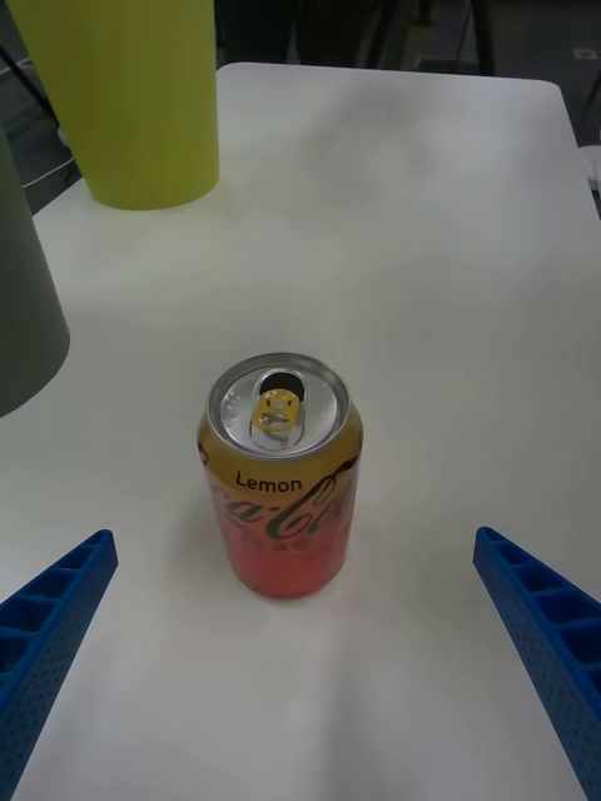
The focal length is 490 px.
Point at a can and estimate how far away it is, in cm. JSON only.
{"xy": [281, 457], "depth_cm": 17.2}
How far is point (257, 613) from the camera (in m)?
0.256
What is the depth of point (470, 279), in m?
0.456
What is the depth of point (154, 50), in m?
0.440
